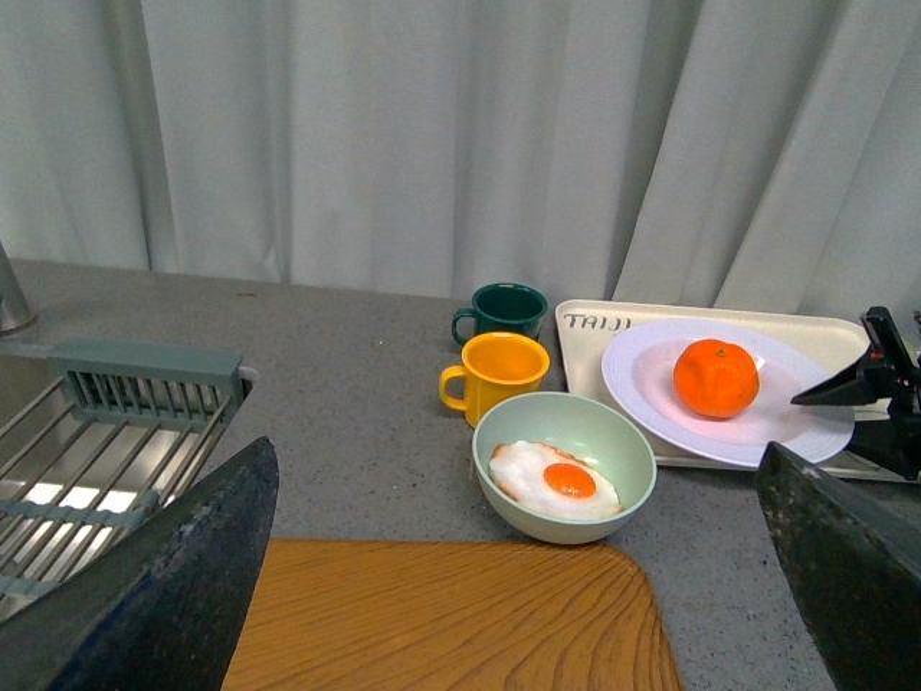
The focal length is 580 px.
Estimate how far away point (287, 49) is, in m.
0.585
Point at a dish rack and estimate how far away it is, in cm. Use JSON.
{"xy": [117, 438], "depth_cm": 57.7}
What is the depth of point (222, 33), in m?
0.580
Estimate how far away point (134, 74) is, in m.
0.627
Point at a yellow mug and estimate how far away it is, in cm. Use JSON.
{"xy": [507, 366], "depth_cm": 53.2}
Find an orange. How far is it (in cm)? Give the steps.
Position in the image: (714, 375)
Endpoints: (716, 340), (716, 418)
Apparent size = 418 - 340 = 78 px
Actual size: about 7.3 cm
Distance from the camera = focal length * actual size / apparent size = 580 * 7.3 / 78 = 54.3 cm
